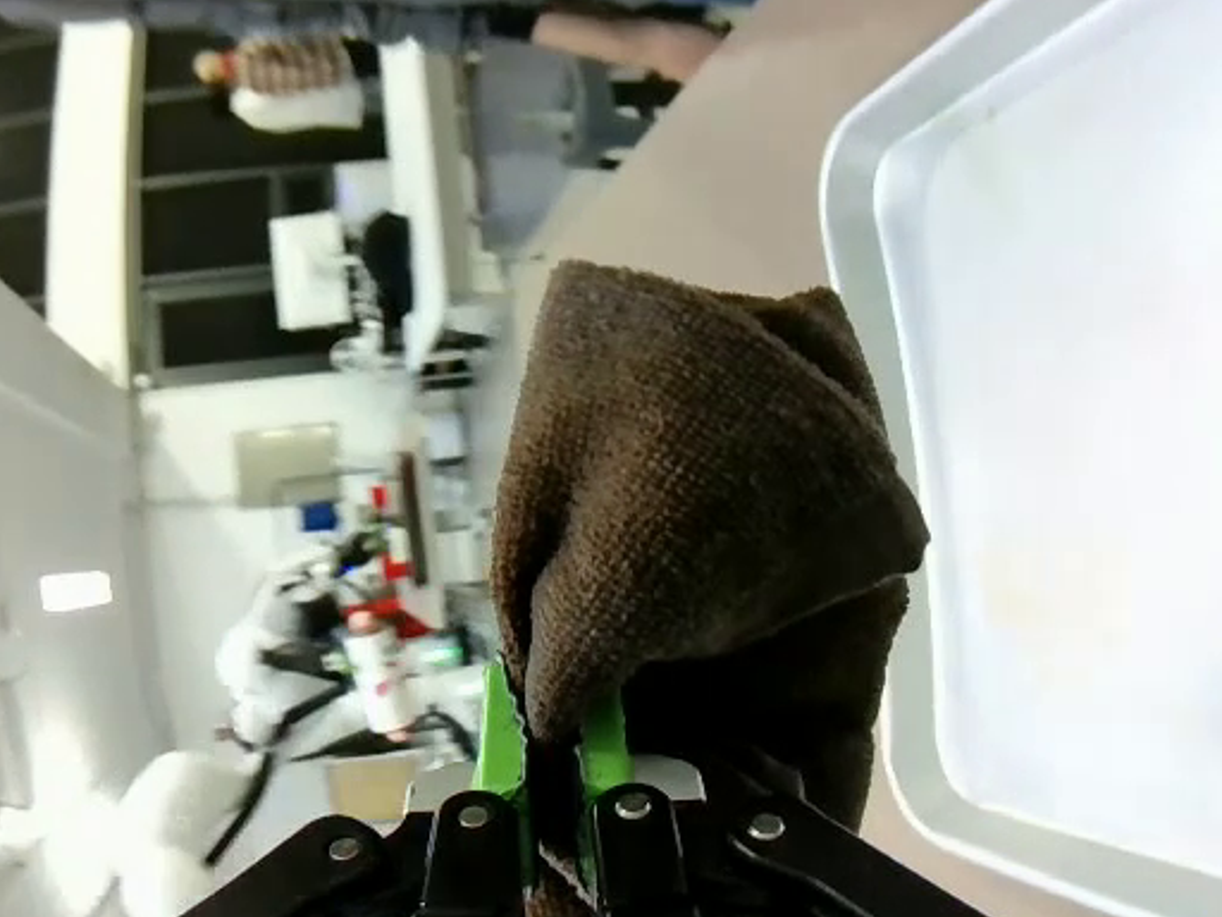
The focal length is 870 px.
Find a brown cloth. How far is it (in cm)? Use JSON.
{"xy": [707, 526], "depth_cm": 11.8}
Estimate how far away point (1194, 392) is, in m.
0.24
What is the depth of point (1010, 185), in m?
0.32
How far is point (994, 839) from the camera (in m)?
0.33
